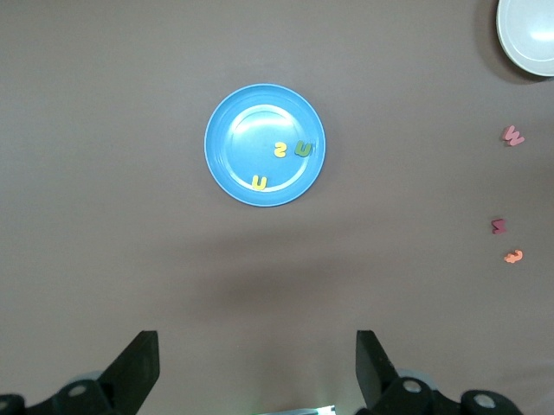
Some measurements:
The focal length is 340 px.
- Along the viewing direction, how far away is the blue plate at 264,142? Measure in centimetres.
= 56.4
- Before I do anything, I need to know how wide the blue plate at 264,142 is. Measure in centimetres.
= 19.7
